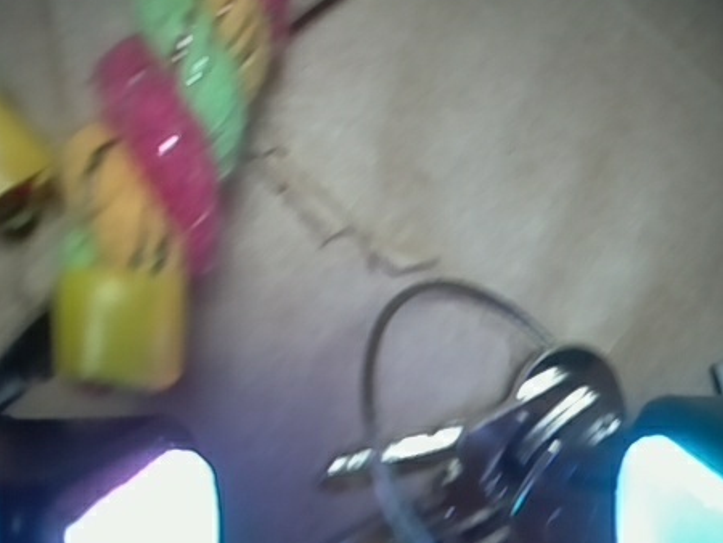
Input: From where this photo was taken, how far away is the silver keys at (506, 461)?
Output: It's roughly 3.2 in from the lens.
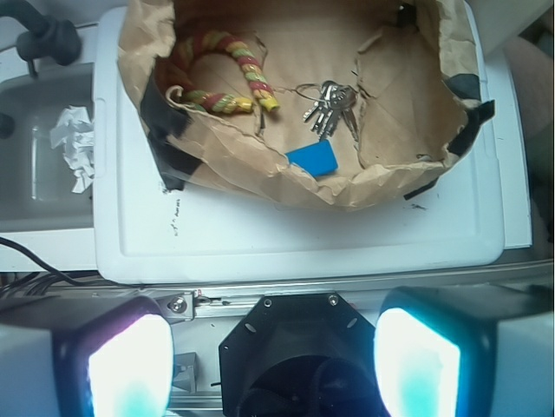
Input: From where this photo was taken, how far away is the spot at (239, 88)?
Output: It's roughly 11.1 in from the lens.
